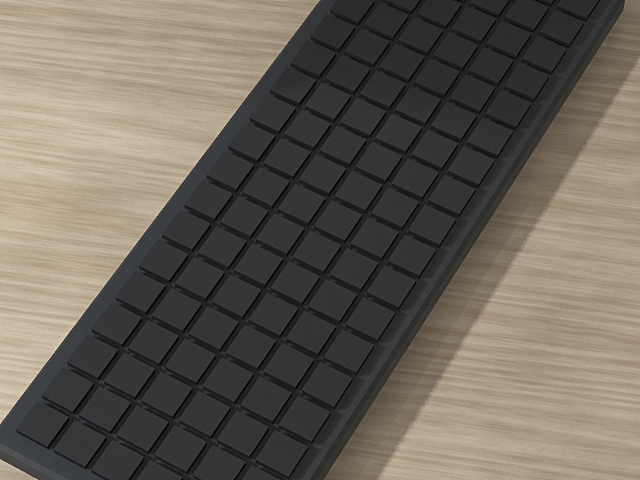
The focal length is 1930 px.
**Depth to the keyboard at (x=306, y=244), please.
A: 86.4 cm
B: 178.1 cm
C: 41.9 cm
D: 20.3 cm**
A: 86.4 cm

**Let me check the distance from the keyboard at (x=306, y=244) to point (x=477, y=200).
A: 8.2 cm
B: 12.2 cm
C: 3.7 cm
D: 5.5 cm**
A: 8.2 cm

**what is distance of point (x=134, y=428) to the camera
A: 41.5 cm
B: 81.3 cm**
B: 81.3 cm

**What's the distance from my viewpoint to point (x=577, y=334)?
A: 85.6 cm
B: 172.7 cm
C: 21.0 cm
D: 42.5 cm**
A: 85.6 cm

